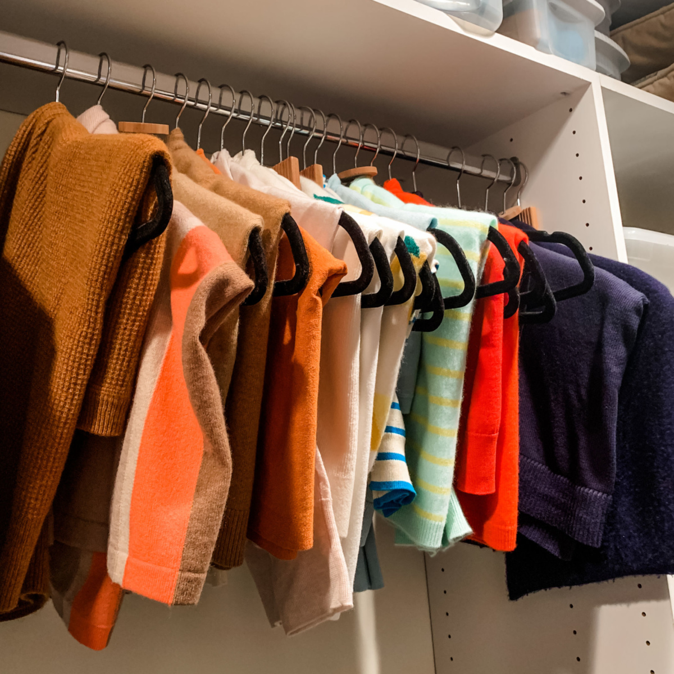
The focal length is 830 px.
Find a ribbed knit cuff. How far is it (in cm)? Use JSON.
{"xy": [562, 502], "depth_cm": 105.7}
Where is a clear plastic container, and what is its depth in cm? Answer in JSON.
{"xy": [610, 57], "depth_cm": 141.0}
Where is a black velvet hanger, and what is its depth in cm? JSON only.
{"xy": [160, 213], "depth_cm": 76.6}
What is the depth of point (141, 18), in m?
1.04
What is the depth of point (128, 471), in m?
0.79
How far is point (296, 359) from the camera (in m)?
0.84
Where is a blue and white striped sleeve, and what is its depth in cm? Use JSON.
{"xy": [392, 467], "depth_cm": 92.8}
